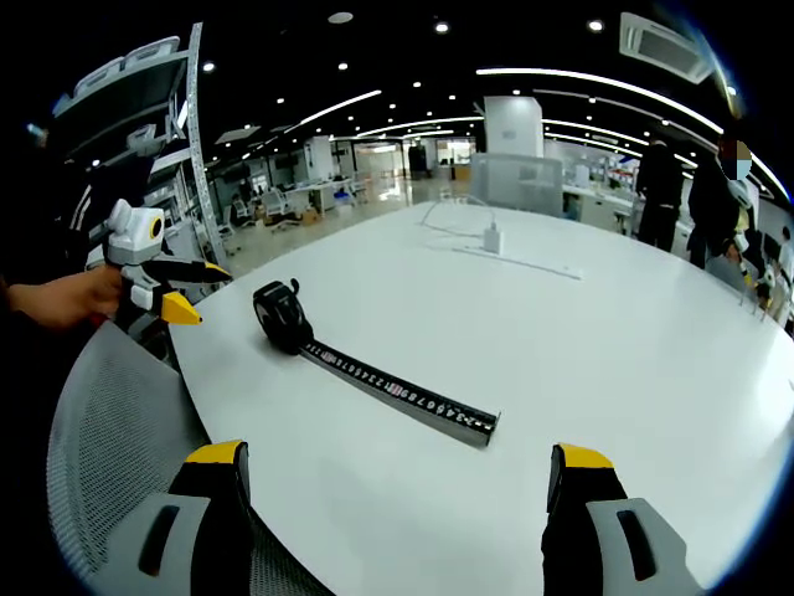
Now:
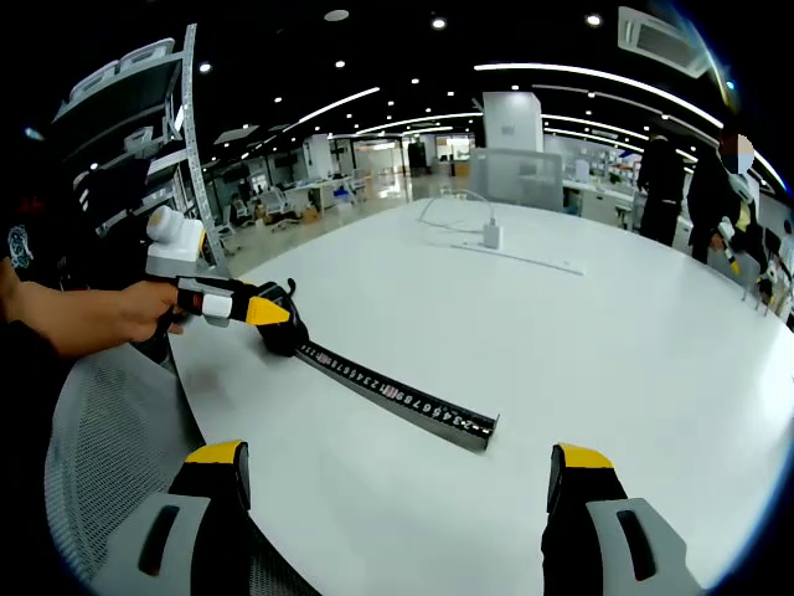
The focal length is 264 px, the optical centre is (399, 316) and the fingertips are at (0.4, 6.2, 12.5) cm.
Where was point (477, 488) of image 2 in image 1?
[478, 483]
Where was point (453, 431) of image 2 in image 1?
[456, 427]
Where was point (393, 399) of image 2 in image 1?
[398, 396]
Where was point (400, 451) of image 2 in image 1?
[404, 446]
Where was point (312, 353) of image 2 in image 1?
[316, 351]
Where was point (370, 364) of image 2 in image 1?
[374, 363]
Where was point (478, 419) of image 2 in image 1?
[480, 416]
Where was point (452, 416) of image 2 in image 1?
[455, 413]
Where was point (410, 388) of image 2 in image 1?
[414, 385]
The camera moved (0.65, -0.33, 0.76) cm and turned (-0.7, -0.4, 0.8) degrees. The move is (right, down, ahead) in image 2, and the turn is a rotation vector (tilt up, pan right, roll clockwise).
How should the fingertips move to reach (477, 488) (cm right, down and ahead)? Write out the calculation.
In image 1: (478, 483)
Lens distortion: too large to triangulate
Depth ≈ 16.3 cm
Right of the camera ≈ 5.8 cm
Down from the camera ≈ 13.0 cm
Offset = (right, down, depth) - fingertips = (5.8, 13.0, 16.3) - (0.4, 6.2, 12.5) = (5.4, 6.8, 3.8) cm
Between the fingers? no
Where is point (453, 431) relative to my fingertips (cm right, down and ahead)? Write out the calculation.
In image 1: (456, 427)
Lens distortion: small
With the camera's turn undone = (456, 427) rotated by (0.7, 0.4, -0.8) degrees = (459, 423)
Disparity in y = 423 - 431 = -8 px, too small to triangulate
Depth ≈ 20.4 cm
Right of the camera ≈ 4.5 cm
Down from the camera ≈ 9.6 cm
Offset = (right, down, depth) - fingertips = (4.5, 9.6, 20.4) - (0.4, 6.2, 12.5) = (4.1, 3.4, 7.9) cm
Between the fingers? no
